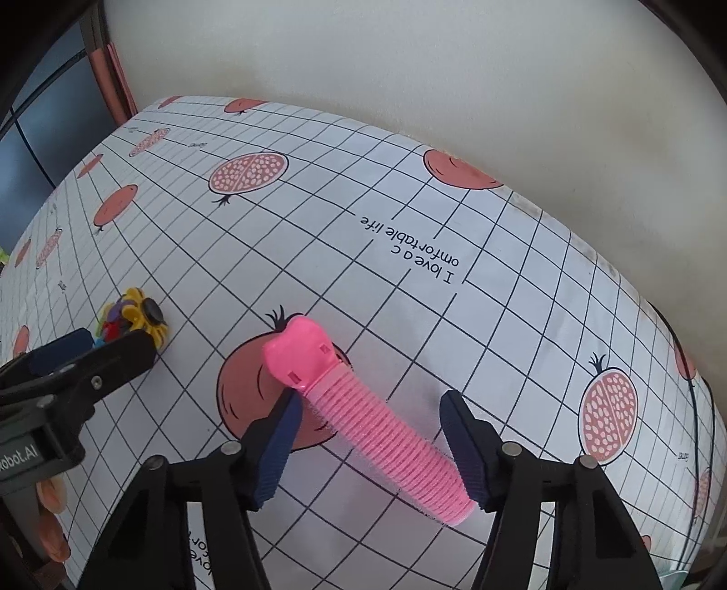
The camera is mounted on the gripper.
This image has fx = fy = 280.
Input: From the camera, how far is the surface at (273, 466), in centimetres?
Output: Depth: 7.6 cm.
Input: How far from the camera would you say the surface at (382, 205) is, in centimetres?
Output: Looks like 17.7 cm.
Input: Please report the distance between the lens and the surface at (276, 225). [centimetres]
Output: 16.9 cm or so.
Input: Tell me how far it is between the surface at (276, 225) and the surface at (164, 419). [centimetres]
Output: roughly 13.8 cm
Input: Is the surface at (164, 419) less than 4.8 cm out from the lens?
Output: no
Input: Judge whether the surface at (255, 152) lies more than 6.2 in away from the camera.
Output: yes
